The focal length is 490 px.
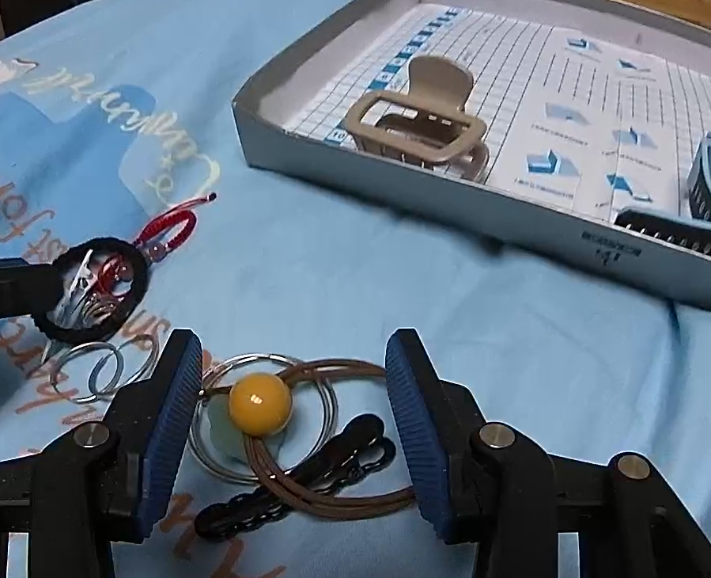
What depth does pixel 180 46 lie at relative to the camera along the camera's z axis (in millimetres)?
285

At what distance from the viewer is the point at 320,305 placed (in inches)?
6.64

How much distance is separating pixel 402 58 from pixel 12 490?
29.8 centimetres

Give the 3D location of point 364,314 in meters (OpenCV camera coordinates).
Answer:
(0.003, 0.009, 0.166)

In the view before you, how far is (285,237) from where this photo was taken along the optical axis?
19.7cm

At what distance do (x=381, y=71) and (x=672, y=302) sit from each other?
211 millimetres

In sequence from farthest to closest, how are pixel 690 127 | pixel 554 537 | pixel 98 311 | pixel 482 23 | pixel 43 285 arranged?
pixel 482 23, pixel 690 127, pixel 98 311, pixel 43 285, pixel 554 537

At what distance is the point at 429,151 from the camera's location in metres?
0.185

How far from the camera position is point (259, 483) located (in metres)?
0.118

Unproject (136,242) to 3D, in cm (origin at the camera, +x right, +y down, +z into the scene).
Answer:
(-9.7, -1.9, 20.1)

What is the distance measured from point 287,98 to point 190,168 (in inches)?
2.61

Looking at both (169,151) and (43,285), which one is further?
(169,151)

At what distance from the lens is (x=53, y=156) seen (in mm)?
220

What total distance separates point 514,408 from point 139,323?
5.04 inches

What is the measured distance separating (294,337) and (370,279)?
0.125ft

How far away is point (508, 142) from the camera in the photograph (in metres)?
0.227

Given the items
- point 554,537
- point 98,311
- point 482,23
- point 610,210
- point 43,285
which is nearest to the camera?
point 554,537

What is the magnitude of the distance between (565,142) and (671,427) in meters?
0.155

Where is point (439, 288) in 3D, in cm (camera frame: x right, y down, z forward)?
(3.1, 0.0, 17.8)

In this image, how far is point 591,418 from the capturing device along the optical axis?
126mm

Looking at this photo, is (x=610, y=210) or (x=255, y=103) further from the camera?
(x=255, y=103)

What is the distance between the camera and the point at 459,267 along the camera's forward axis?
0.608ft

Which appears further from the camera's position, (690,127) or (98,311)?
(690,127)
